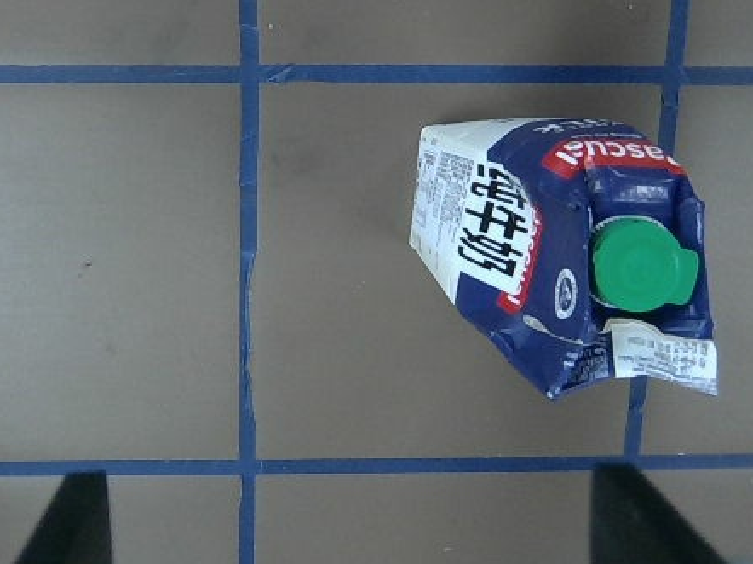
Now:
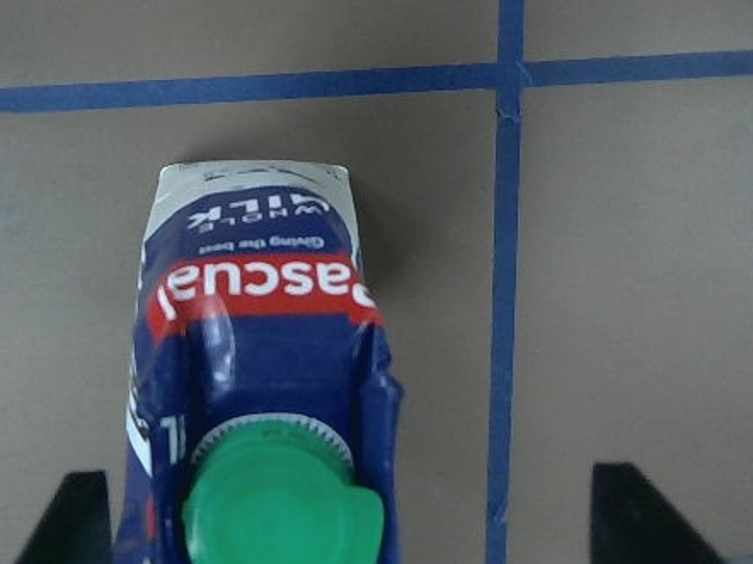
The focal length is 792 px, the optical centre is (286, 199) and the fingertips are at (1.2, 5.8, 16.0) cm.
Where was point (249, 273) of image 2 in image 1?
[609, 146]
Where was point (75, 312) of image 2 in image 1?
[349, 228]
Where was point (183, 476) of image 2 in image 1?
[592, 240]
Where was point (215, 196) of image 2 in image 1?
[541, 121]
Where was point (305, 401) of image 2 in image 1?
[650, 210]
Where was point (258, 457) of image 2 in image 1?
[633, 231]
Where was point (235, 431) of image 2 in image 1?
[615, 221]
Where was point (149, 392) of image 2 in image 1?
[566, 199]
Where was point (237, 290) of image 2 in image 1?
[606, 153]
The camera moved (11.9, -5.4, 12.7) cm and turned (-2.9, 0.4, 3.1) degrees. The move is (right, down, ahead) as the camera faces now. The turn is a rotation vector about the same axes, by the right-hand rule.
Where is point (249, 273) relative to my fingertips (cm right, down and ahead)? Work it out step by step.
Same point in image 1: (609, 146)
Lens distortion: small
With the camera's turn undone = (609, 146) rotated by (2.9, -0.4, -3.1) degrees = (600, 88)
Shift in x = 600 - 249 = 351 px
Pixels from centre = 600 - 286 = 314 px
Depth = (focal length * move right - pixels from centre * move ahead) / shift = (792 * 11.9 - 314 * 12.7) / 351 = (9424.8 - 3987.8) / 351 = 5437 / 351 = 15.5 cm
Right of the camera = (x - centre x) * depth / focal length = (249 - 286) * 15.5 / 792 = -0.7 cm
Down from the camera = (y - centre y) * depth / focal length = (273 - 199) * 15.5 / 792 = 1.4 cm
From the fingertips = (right, down, depth) - fingertips = (-0.7, 1.4, 15.5) - (1.2, 5.8, 16.0) = (-1.9, -4.4, -0.5) cm
Between the fingers? no
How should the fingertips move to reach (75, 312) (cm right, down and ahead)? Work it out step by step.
Same point in image 1: (349, 228)
Lens distortion: small
With the camera's turn undone = (349, 228) rotated by (2.9, -0.4, -3.1) degrees = (344, 185)
Shift in x = 344 - 75 = 269 px
Pixels from centre = 344 - 286 = 58 px
Depth = (focal length * move right - pixels from centre * move ahead) / shift = (792 * 11.9 - 58 * 12.7) / 269 = (9424.8 - 736.6) / 269 = 8688.2 / 269 = 32.3 cm
Right of the camera = (x - centre x) * depth / focal length = (75 - 286) * 32.3 / 792 = -8.6 cm
Down from the camera = (y - centre y) * depth / focal length = (312 - 199) * 32.3 / 792 = 4.6 cm
From the fingertips = (right, down, depth) - fingertips = (-8.6, 4.6, 32.3) - (1.2, 5.8, 16.0) = (-9.8, -1.2, 16.3) cm
Between the fingers? no
